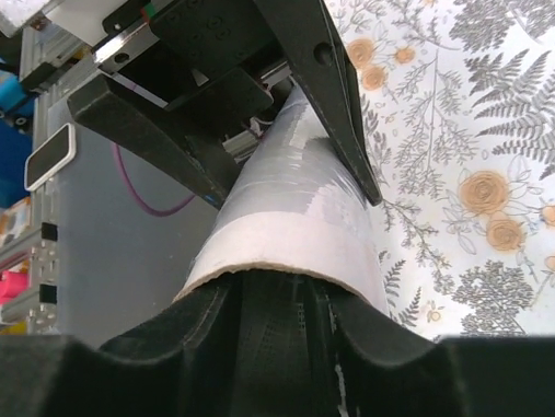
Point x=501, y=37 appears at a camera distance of 0.405 m.
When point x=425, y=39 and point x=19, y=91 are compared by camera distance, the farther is point x=19, y=91.
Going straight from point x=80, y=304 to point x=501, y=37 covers 0.640 m.
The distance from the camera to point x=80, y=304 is 0.641 m.
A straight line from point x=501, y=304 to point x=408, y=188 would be 0.131 m long.
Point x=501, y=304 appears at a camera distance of 0.348 m.
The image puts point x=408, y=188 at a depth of 0.415 m.
